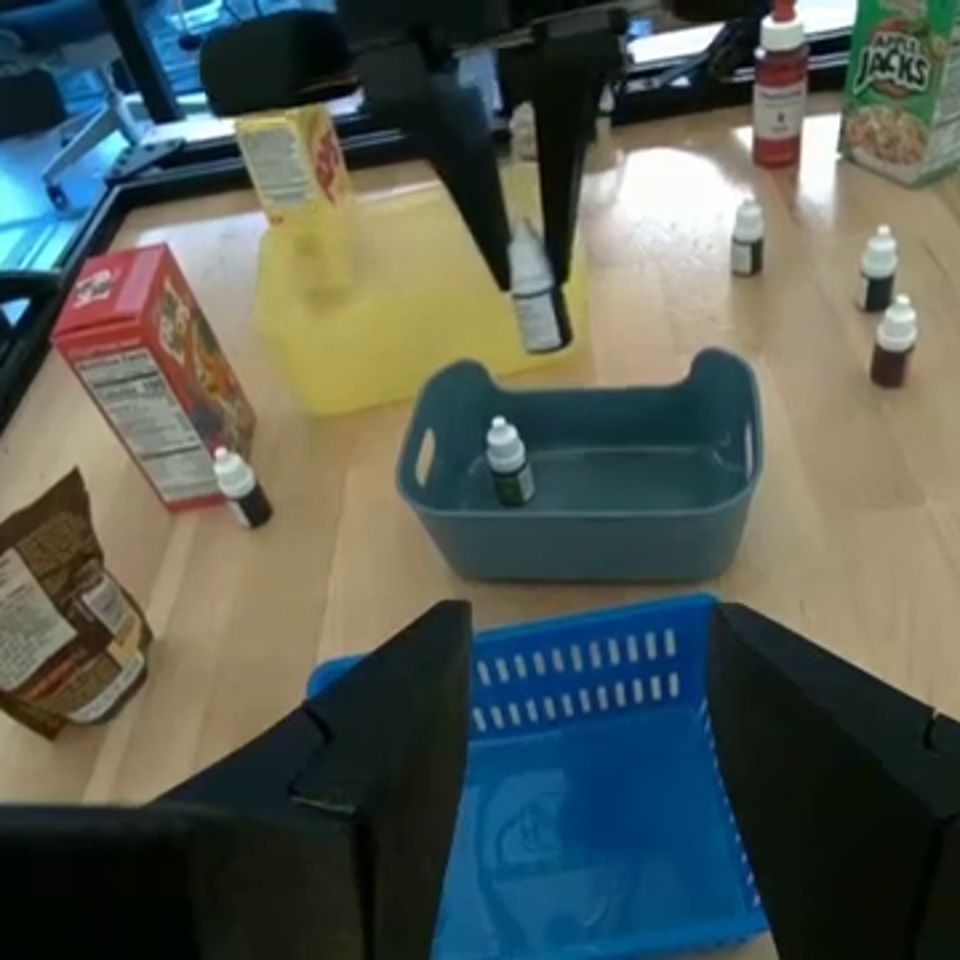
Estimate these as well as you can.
how big is the red carton at (134, 337) lengthwise
Roughly is fine.
134 mm.
What distance separates the blue tray at (596, 870) from the red carton at (134, 337)? Roughly is fine.
300 mm.
In terms of distance to the camera, which is greater: the blue tray at (596, 870) or the small bottle at (236, 478)?
The small bottle.
